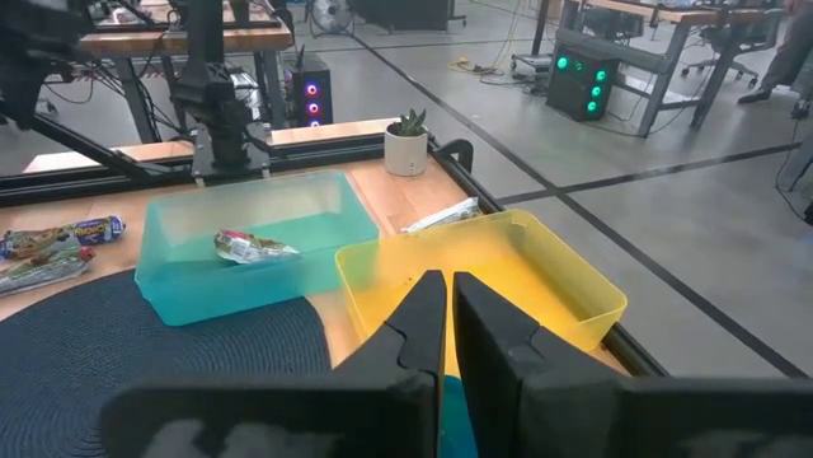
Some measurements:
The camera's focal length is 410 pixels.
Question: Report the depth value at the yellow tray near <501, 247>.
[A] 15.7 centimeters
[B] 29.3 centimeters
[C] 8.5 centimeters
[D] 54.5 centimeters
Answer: D

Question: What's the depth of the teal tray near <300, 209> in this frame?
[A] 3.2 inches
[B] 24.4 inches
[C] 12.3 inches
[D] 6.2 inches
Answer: B

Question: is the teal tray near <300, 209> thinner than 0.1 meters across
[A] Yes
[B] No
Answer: B

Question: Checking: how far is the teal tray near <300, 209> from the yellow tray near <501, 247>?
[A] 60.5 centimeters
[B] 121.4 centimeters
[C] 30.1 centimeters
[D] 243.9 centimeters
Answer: C

